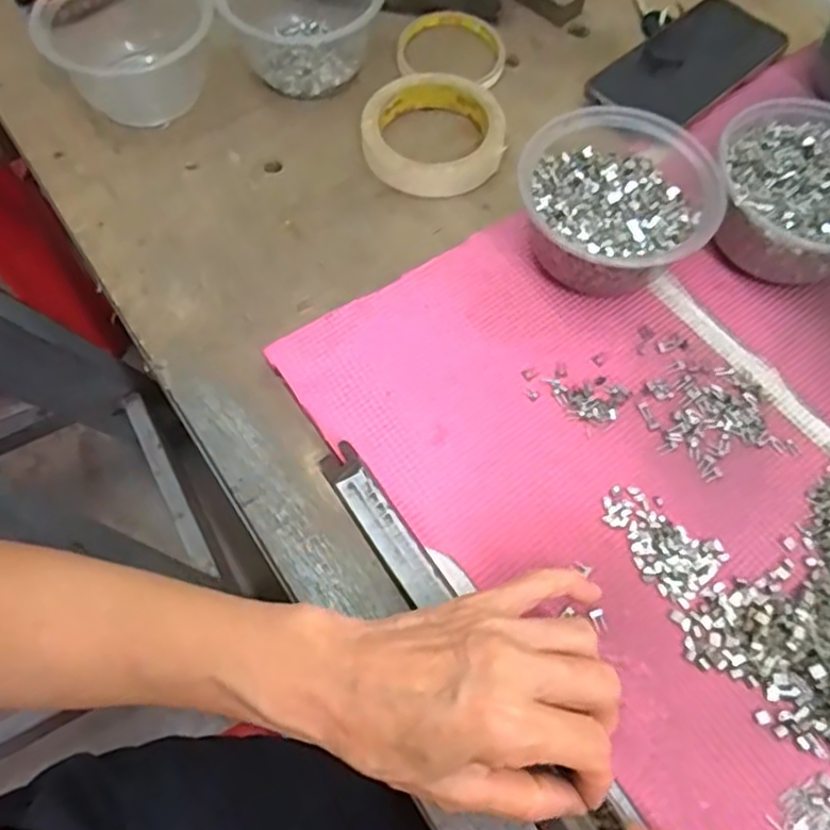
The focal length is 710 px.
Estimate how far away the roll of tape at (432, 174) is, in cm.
49.7
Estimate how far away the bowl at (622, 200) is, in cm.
43.1
